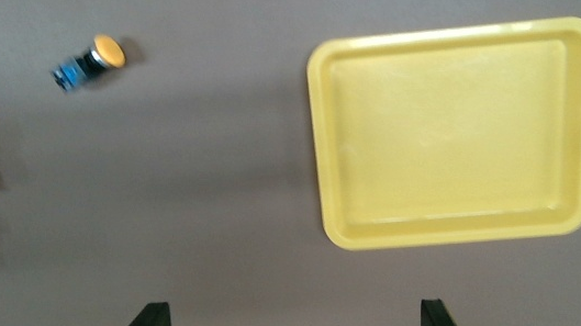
Tell me the up/down offset of the yellow tray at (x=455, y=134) relative to the end effector's line of sight in the wrist image. In millimetres, please.
40 mm up

Does the end effector need a leftward or rightward shift to align with the yellow tray?
right

